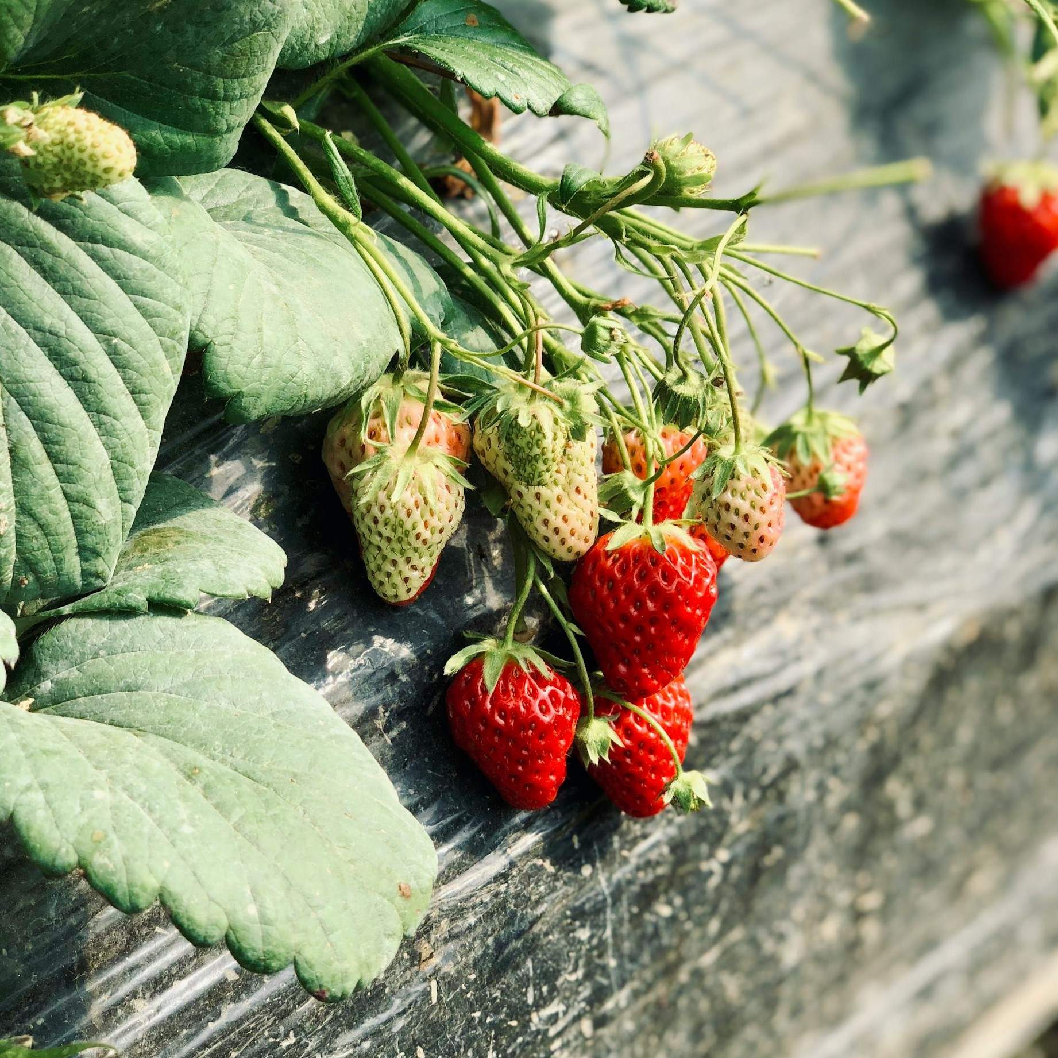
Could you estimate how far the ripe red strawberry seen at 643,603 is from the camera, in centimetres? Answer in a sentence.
The ripe red strawberry seen at 643,603 has a depth from the camera of 40.8 centimeters.
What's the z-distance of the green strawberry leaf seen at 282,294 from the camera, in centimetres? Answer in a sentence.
The depth at the green strawberry leaf seen at 282,294 is 36.8 centimeters.
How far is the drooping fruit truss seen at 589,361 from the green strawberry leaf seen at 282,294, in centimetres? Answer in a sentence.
Measured in 3D, the distance from the drooping fruit truss seen at 589,361 to the green strawberry leaf seen at 282,294 is 8.3 centimeters.
